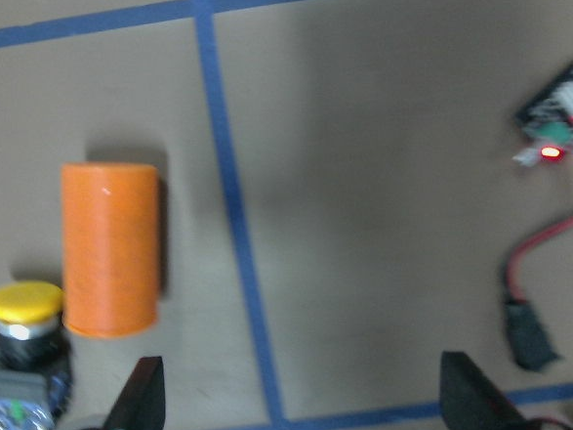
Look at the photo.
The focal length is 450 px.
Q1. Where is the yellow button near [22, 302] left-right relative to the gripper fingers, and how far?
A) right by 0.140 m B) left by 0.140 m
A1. B

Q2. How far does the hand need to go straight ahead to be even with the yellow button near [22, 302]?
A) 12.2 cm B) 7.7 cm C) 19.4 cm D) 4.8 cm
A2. B

